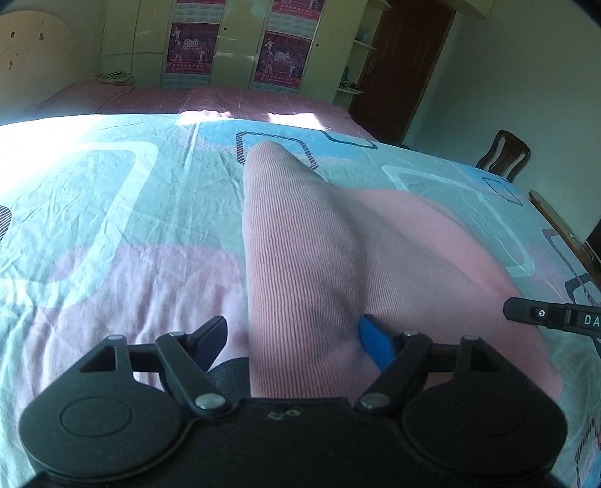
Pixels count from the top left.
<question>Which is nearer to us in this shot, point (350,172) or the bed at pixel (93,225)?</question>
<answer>bed at pixel (93,225)</answer>
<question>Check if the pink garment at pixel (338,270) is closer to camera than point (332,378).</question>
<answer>no</answer>
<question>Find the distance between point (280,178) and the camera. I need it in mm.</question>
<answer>198</answer>
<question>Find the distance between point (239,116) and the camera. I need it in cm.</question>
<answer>111.3</answer>
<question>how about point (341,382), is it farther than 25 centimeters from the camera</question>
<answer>no</answer>
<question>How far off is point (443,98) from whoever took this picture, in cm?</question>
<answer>248.2</answer>
